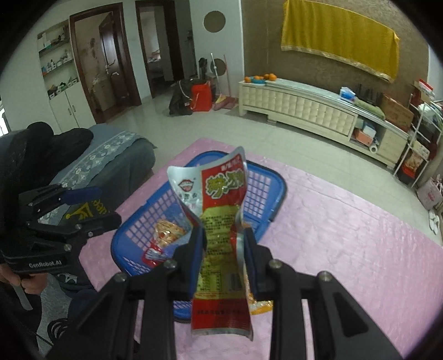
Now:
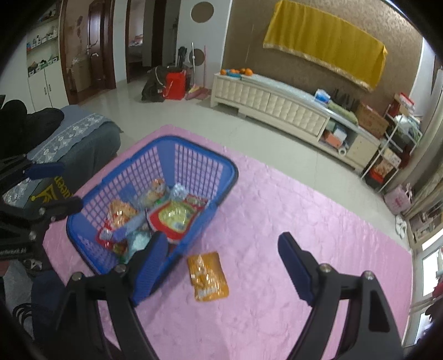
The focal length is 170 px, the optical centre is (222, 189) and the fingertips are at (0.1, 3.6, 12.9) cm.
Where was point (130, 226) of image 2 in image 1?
[178, 243]
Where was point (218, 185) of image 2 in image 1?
[266, 198]
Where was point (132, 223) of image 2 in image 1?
[179, 241]
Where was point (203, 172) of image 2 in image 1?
[250, 186]
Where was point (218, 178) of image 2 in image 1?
[266, 192]
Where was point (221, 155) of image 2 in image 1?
[266, 168]
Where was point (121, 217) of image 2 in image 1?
[169, 236]
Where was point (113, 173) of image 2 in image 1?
[158, 194]
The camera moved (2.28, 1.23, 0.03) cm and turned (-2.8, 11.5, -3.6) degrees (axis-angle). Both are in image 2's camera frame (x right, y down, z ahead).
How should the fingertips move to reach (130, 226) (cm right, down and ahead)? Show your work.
Same point in image 1: (178, 243)
Lens distortion: too large to triangulate
Depth: about 22.9 cm
Right of the camera: about -14.0 cm
Down from the camera: about 5.7 cm
From the fingertips = (right, down, depth) - fingertips = (-14.0, 5.7, 22.9) - (0.1, 3.6, 12.9) = (-14.1, 2.1, 10.0) cm
Between the fingers? no
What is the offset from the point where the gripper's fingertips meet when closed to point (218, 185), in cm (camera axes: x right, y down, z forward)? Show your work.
Same point in image 1: (266, 198)
Lens distortion: small
Corrected for the turn = (266, 198) rotated by (2.8, -11.5, 3.6) degrees = (231, 191)
Parallax in x = 231 - 218 = 13 px
Pixels from centre = 231 - 222 = 9 px
Depth = (focal length * move right - pixels from centre * move ahead) / parallax = (170 * 2.28 - 9 * 0.03) / 13 = (387.6 - 0.27) / 13 = 387.33 / 13 = 29.8 cm
Right of the camera = (x - centre x) * depth / focal length = (218 - 222) * 29.8 / 170 = -0.7 cm
Down from the camera = (y - centre y) * depth / focal length = (185 - 189) * 29.8 / 170 = -0.7 cm
From the fingertips = (right, down, depth) - fingertips = (-0.7, -0.7, 29.8) - (0.1, 3.6, 12.9) = (-0.8, -4.3, 16.9) cm
Between the fingers? no
